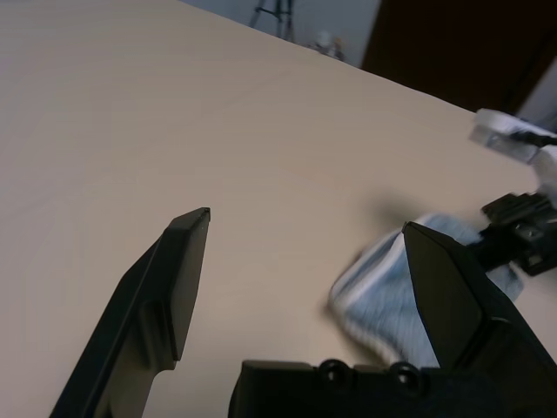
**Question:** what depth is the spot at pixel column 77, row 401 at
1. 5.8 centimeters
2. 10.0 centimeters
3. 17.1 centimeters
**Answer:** 1

